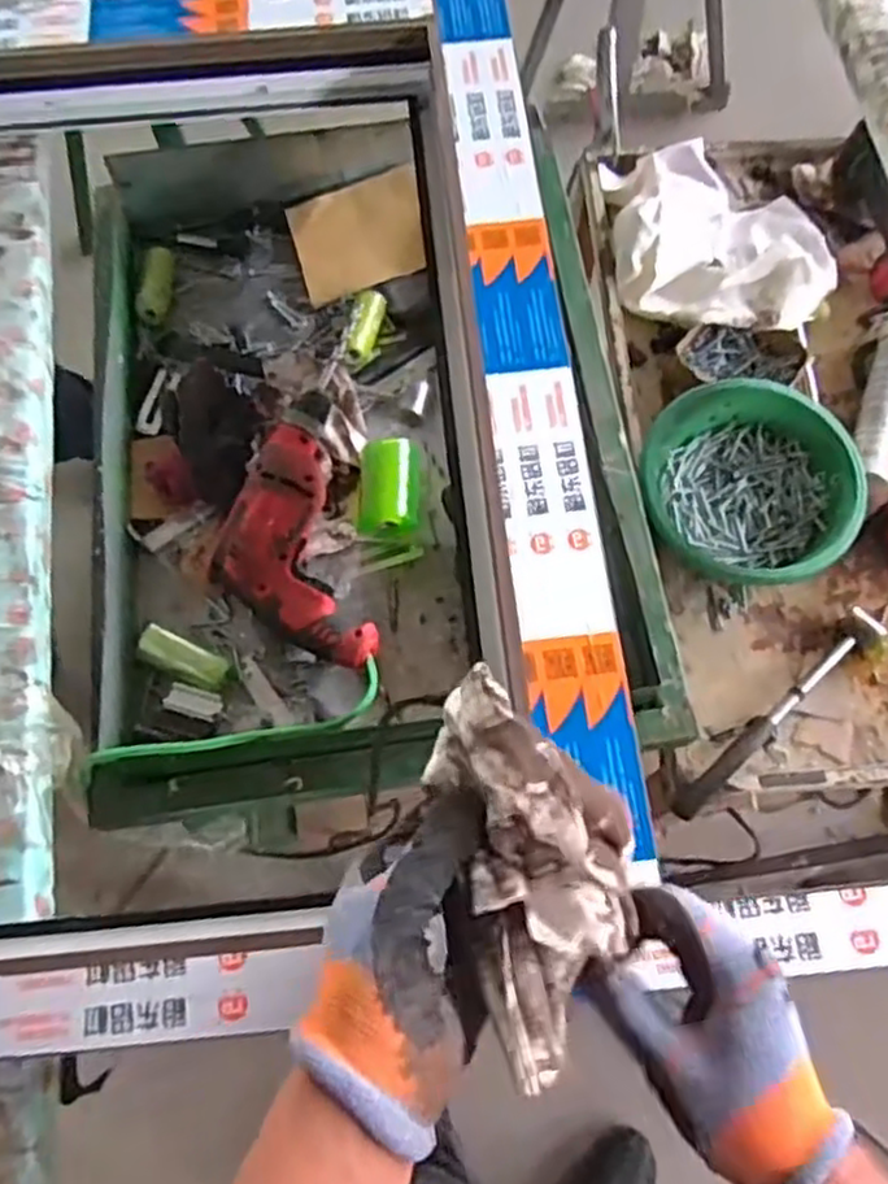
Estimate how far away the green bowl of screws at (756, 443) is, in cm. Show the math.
Endpoints: (640, 482), (868, 482)
True size ≈ 24.0 cm
Size in pixels = 868 - 640 = 228 px
Focal length ≈ 870 px
Distance from the camera = focal length · true size / size in pixels = 870 · 24.0 / 228 = 91.6 cm
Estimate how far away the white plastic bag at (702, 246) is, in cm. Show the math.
Endpoints: (611, 249), (830, 249)
True size ≈ 26.5 cm
Size in pixels = 830 - 611 = 219 px
Distance from the camera = focal length · true size / size in pixels = 870 · 26.5 / 219 = 105.3 cm
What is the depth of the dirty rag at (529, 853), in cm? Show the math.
Endpoints: (452, 689), (559, 1075)
True size ≈ 17.4 cm
Size in pixels = √((559 - 452)² + (1075 - 689)²) = 401 px
Distance from the camera = focal length · true size / size in pixels = 870 · 17.4 / 401 = 37.8 cm
